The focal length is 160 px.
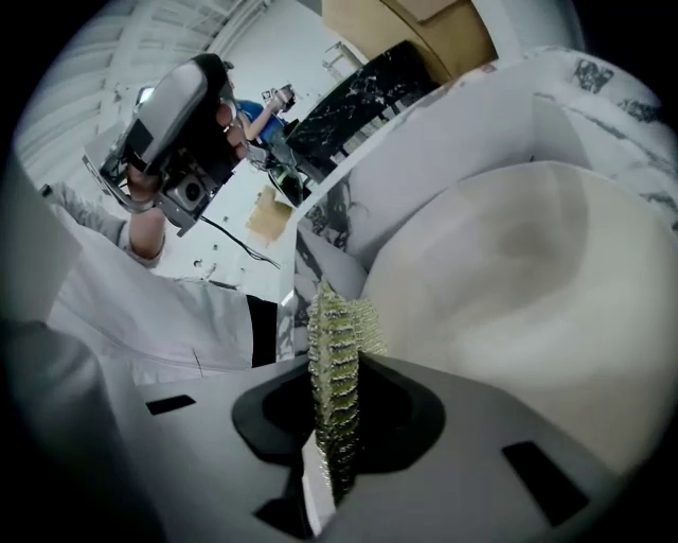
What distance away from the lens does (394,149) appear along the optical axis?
5.11 inches

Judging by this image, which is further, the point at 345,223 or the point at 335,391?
the point at 345,223

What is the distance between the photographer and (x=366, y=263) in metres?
0.250

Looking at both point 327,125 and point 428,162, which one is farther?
point 327,125

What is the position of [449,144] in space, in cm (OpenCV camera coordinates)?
(10.9, -13.1, 12.0)

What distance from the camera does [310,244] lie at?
0.566ft

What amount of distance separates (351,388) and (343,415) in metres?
0.015

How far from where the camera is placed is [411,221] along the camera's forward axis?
0.176 m

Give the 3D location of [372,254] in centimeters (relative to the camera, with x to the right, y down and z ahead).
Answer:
(4.3, -2.8, 23.6)

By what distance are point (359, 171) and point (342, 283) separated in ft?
0.402

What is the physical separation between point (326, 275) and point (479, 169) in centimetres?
21.8

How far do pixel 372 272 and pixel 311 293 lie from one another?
0.243ft

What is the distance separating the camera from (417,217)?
0.565 ft

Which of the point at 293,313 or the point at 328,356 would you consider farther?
the point at 293,313

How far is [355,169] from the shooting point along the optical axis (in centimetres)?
14.3

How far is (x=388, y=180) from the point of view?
156 millimetres

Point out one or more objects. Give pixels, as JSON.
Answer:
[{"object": "yellow-green mesh scrubber", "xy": [336, 393]}]

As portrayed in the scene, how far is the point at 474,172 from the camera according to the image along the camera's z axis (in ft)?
0.452
